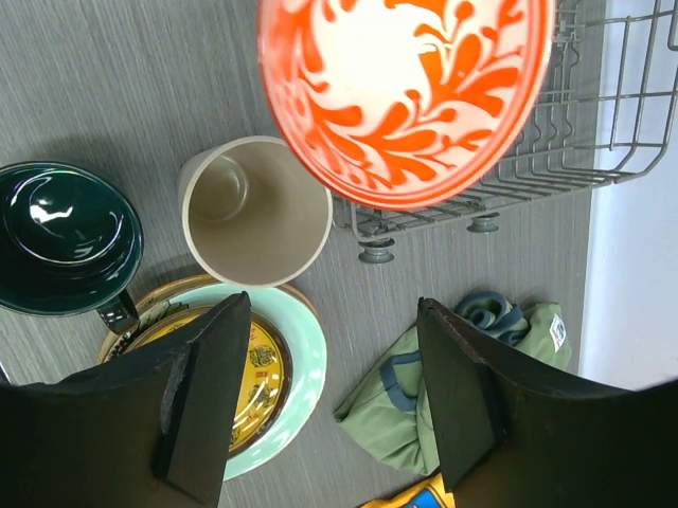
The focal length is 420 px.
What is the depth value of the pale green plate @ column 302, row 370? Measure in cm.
39 cm

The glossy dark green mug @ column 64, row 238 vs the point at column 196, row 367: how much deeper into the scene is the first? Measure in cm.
20 cm

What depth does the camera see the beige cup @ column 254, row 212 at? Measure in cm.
34 cm

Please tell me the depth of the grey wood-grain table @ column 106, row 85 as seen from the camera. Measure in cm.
29 cm

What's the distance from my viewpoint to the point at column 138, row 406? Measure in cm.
7 cm

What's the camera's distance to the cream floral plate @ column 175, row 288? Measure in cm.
32 cm

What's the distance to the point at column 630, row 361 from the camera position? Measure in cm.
66 cm

